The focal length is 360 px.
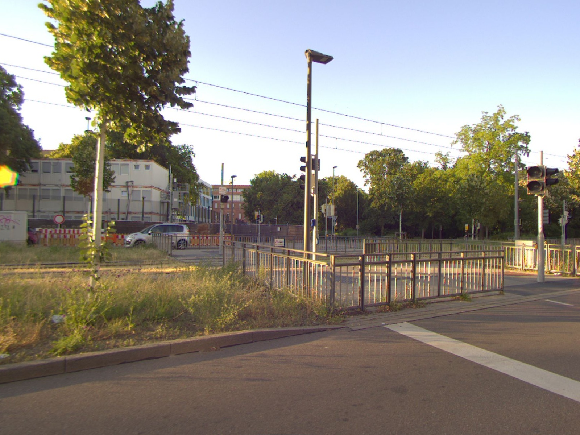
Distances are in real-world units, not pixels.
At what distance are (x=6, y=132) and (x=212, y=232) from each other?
20.6 meters

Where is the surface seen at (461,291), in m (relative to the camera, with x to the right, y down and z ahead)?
(3.44, 1.44, 7.22)

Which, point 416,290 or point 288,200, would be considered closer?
point 416,290

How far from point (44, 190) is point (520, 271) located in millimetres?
43877

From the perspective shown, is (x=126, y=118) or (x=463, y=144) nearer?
(x=126, y=118)

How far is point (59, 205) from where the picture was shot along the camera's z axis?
127ft

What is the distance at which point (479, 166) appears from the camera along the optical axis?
59.2 metres

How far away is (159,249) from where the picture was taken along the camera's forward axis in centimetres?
1712

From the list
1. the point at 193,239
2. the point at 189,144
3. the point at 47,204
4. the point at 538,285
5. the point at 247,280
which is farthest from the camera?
the point at 189,144

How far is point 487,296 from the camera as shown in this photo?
7.33 m

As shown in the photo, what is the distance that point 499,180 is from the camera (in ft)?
197

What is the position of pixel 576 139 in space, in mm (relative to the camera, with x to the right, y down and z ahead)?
(13251, -3467, 16814)

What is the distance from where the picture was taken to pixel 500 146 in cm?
5609

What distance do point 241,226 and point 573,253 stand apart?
3481cm

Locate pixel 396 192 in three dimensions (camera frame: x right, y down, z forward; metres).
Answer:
(8.01, -1.80, 27.09)

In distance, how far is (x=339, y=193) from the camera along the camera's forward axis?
8014 cm

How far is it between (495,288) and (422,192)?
53234 millimetres

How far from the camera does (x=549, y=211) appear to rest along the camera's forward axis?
69519 mm

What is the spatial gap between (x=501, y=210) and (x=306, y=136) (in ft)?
184

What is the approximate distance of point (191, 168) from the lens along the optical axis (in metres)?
67.1

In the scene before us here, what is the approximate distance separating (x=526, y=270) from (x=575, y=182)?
888cm

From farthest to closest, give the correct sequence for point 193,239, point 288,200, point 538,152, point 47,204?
point 288,200 → point 47,204 → point 193,239 → point 538,152

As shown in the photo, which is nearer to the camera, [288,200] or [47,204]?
[47,204]
